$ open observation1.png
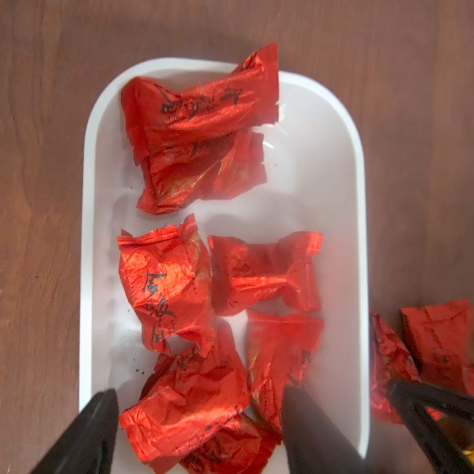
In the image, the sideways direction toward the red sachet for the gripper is left.
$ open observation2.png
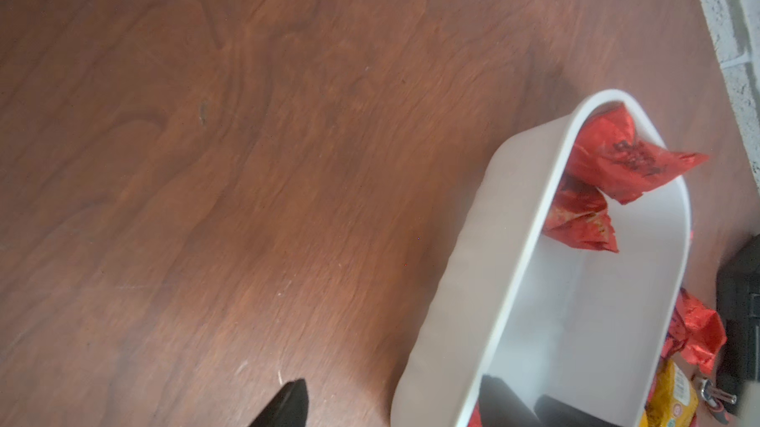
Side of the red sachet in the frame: right.
